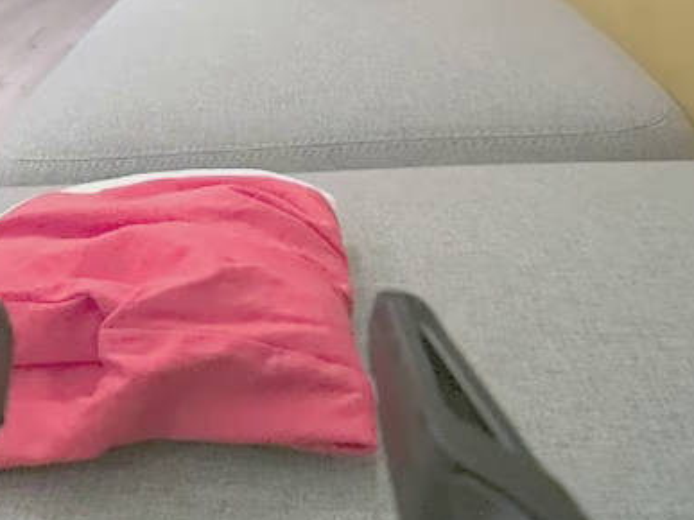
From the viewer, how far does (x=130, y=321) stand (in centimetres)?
24.6

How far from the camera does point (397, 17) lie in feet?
2.774

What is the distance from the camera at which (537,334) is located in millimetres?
327

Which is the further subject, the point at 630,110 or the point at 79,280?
the point at 630,110

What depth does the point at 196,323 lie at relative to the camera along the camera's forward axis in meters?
0.253

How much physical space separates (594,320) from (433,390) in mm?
253

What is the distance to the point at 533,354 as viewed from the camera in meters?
0.317

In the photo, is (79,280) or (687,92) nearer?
(79,280)

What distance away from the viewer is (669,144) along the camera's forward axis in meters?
0.692

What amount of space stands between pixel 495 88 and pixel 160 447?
50.0 centimetres

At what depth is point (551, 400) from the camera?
0.296 meters

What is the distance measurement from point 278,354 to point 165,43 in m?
0.623

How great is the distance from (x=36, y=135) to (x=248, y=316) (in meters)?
0.489

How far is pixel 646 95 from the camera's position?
2.343ft

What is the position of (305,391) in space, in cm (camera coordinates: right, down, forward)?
(-1.2, 3.8, 25.5)

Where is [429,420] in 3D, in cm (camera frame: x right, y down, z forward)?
(0.8, 1.6, 9.1)

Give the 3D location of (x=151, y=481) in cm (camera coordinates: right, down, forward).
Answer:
(-5.8, 6.6, 25.8)

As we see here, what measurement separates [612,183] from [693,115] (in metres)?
0.343

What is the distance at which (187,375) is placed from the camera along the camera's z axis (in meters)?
0.244

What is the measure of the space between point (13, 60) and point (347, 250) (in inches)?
85.17
